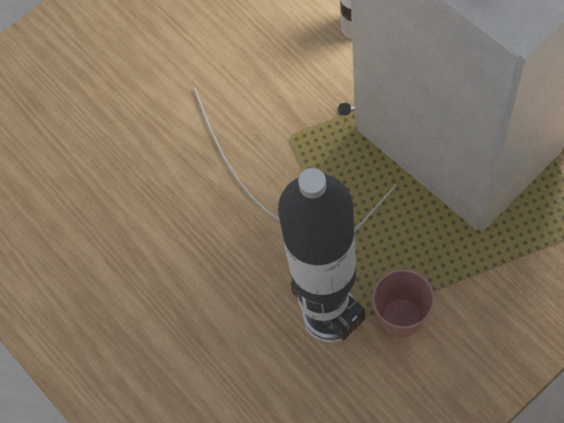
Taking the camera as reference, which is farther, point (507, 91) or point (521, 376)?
point (521, 376)

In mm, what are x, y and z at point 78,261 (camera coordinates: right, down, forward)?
(-321, 79, 1766)

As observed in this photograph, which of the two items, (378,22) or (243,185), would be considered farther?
(243,185)

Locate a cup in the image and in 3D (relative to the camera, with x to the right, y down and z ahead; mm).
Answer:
(402,302), at (183, 137, 1694)

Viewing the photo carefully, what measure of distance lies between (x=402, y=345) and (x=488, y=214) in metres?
0.23

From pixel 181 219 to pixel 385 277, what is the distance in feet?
1.18

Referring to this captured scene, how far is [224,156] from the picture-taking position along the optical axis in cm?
181.0

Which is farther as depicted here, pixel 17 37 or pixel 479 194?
pixel 17 37

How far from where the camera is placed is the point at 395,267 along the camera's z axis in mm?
1720

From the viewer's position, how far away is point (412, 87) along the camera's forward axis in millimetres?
1522

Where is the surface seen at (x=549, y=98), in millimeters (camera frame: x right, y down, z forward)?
(348, -147, 1458)

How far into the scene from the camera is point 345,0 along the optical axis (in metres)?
1.78

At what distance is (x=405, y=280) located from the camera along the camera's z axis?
1641 millimetres

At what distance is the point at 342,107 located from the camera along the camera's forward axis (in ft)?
6.00

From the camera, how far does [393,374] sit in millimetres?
1660

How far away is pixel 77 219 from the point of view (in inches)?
70.62

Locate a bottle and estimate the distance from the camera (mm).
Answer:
(319,236), 1283 mm

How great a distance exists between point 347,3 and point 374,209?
331 mm

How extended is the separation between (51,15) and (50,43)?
5.6 centimetres
